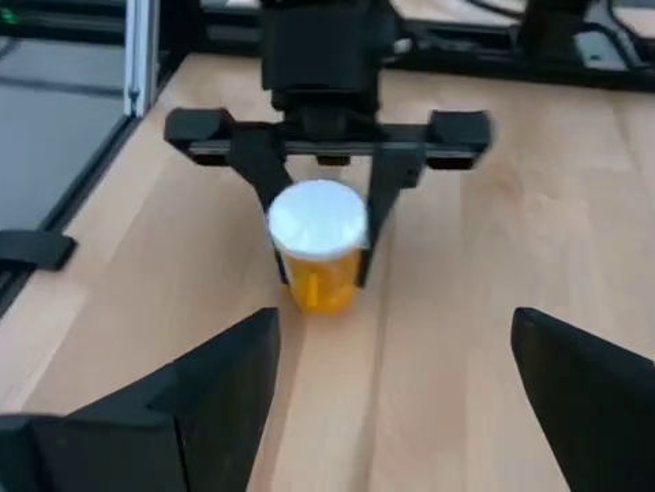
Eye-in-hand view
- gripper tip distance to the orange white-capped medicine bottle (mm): 100
